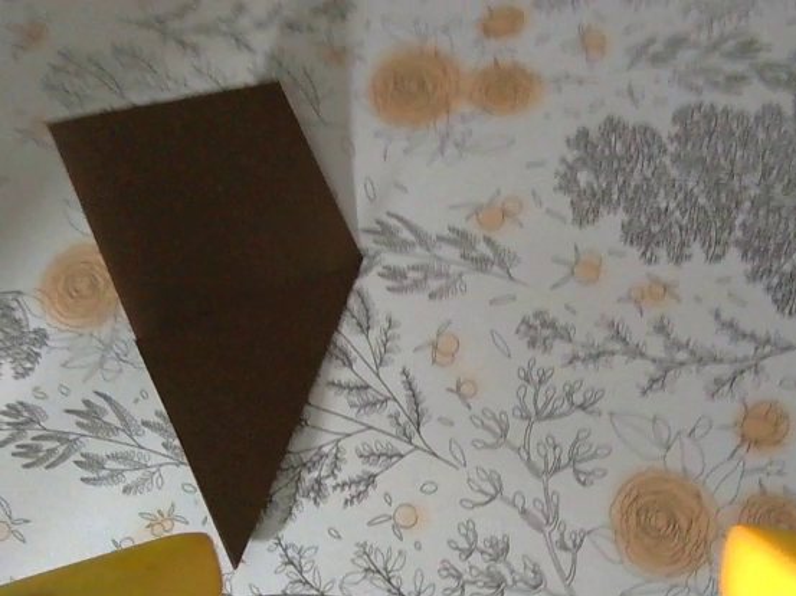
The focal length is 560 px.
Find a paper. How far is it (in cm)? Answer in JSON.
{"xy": [216, 288], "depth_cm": 23.0}
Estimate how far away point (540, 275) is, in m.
0.239
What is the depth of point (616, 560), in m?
0.208
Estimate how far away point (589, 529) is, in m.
0.212
